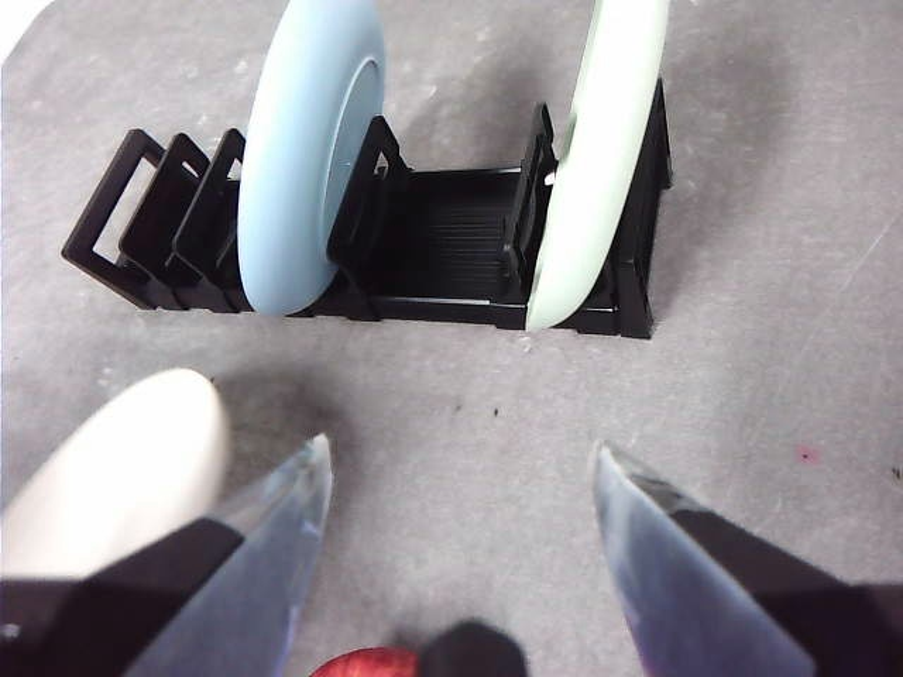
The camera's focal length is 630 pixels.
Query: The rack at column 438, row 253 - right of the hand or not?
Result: no
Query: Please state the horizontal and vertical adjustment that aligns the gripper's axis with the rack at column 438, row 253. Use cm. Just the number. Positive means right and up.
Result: (-1.6, -3.1)
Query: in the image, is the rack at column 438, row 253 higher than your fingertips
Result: yes
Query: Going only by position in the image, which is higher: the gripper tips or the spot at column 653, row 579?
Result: the gripper tips
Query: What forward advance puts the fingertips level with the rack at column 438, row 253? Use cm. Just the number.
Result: 30.8
